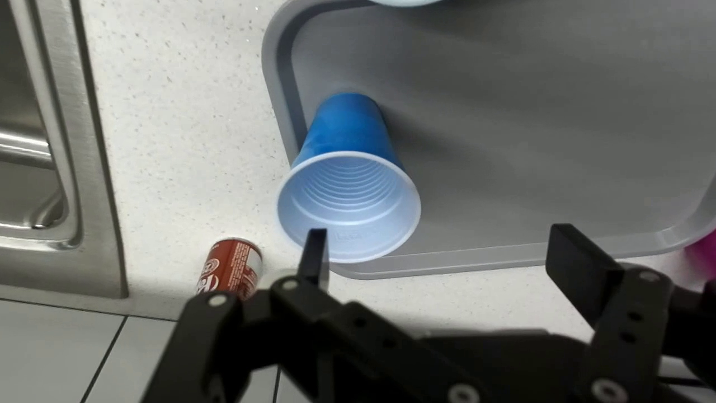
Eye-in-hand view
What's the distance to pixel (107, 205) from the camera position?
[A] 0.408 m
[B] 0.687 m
[A] 0.408 m
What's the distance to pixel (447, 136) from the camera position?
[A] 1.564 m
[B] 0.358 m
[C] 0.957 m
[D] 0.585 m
[B] 0.358 m
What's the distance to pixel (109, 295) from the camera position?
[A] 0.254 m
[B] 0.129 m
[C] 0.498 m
[C] 0.498 m
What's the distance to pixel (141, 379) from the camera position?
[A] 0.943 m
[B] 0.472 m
[B] 0.472 m
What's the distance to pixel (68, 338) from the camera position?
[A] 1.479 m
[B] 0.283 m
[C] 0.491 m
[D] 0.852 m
[C] 0.491 m
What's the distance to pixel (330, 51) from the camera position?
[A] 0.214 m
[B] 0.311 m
[B] 0.311 m
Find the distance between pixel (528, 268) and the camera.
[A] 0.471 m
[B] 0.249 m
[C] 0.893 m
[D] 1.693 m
[A] 0.471 m
